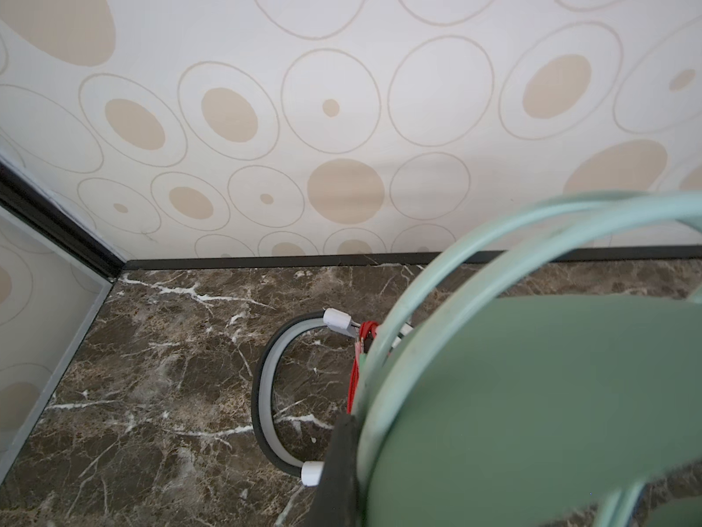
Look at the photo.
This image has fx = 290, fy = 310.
From the camera's viewpoint, the farther of the surface at (490, 55) and the surface at (75, 494) is the surface at (75, 494).
In this photo, of the surface at (34, 182) and the surface at (693, 184), the more distant one is the surface at (34, 182).
Measured in 3D, the distance from the surface at (686, 30) to the surface at (34, 182) is 73.6cm.
The scene depth at the surface at (188, 418) is 36.4cm.
